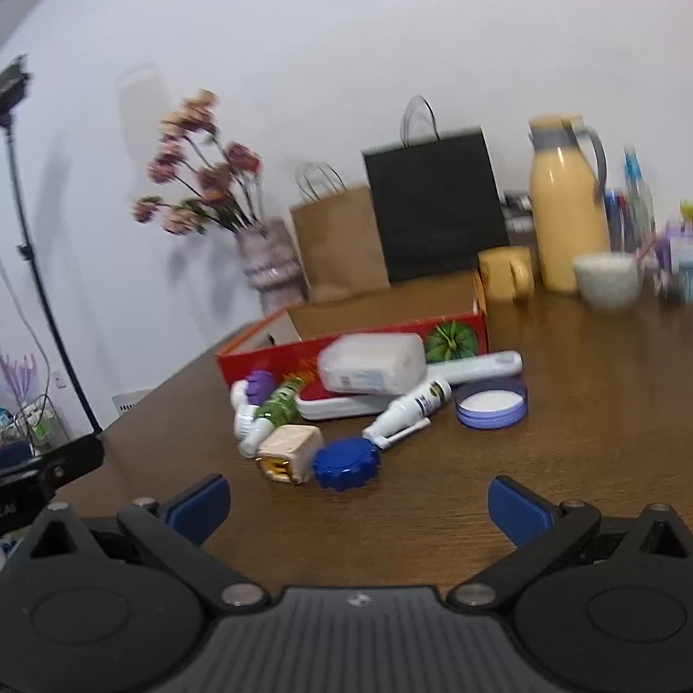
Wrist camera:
Looking at the beige cube charger, how wide is it (millimeters)? Answer in JSON. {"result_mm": 46}
